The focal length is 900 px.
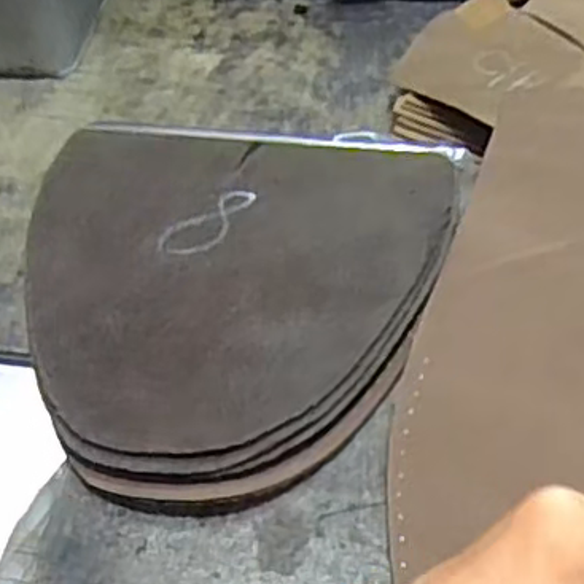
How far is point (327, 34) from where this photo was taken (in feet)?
2.090

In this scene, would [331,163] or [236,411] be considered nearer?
[236,411]

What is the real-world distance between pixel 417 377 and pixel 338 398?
0.099ft

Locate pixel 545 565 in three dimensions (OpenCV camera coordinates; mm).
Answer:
(59, 64, 207)

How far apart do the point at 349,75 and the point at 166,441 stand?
36.9 centimetres

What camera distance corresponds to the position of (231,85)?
60.5 cm

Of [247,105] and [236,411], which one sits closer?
[236,411]

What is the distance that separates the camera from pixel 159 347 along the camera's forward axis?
0.328m

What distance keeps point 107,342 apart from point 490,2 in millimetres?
364

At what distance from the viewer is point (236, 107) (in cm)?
59.2

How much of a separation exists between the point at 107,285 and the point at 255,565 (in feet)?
0.397

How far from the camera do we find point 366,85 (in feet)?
1.963

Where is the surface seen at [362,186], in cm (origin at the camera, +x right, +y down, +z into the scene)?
(2.8, -4.2, 36.8)

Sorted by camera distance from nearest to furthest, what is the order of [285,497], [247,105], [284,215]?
[285,497] < [284,215] < [247,105]

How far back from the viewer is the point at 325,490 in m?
0.309

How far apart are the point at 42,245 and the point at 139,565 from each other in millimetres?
136

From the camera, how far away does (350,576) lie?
11.32 inches

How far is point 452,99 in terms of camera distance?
540mm

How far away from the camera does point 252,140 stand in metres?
0.405

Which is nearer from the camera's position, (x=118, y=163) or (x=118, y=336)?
(x=118, y=336)

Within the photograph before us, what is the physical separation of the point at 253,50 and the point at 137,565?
1.396ft

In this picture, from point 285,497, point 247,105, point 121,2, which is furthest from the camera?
point 121,2

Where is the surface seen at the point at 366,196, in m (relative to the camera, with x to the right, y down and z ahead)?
(0.030, -0.037, 0.364)
